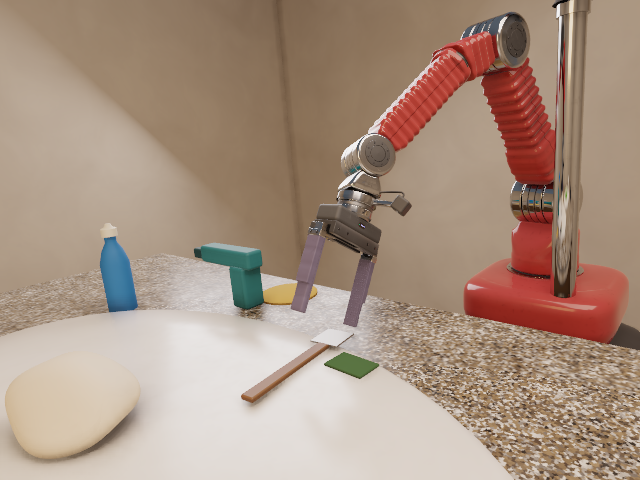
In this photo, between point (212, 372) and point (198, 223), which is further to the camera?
point (198, 223)

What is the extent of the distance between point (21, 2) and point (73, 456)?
228.7 centimetres

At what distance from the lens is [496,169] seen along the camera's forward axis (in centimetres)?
228.6

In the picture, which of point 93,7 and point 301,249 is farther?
point 301,249

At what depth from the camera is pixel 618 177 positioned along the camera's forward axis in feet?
6.338

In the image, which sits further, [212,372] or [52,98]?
[52,98]

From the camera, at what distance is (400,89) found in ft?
8.414

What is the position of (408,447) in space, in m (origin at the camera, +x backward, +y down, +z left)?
(-0.458, 0.224, -0.096)

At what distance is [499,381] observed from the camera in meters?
0.604

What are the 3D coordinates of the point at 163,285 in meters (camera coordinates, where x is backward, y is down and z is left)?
(-1.220, 0.131, 0.451)

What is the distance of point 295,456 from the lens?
1.498 ft

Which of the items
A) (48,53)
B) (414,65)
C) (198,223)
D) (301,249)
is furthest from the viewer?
(301,249)

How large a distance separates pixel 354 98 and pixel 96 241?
1.793 meters

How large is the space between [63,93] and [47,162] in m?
0.357

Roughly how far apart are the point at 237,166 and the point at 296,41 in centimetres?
99.9

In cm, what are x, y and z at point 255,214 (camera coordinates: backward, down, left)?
(-308.8, -18.6, 47.0)

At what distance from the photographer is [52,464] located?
1.566ft

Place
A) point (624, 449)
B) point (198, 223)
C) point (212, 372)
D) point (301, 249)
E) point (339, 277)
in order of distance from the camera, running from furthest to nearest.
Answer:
point (301, 249) → point (339, 277) → point (198, 223) → point (212, 372) → point (624, 449)

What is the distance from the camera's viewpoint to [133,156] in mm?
2404

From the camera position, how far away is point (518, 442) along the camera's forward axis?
18.99 inches

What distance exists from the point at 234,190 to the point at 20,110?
127.4 centimetres

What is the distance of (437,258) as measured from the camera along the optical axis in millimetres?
2639

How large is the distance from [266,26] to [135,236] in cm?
175.1
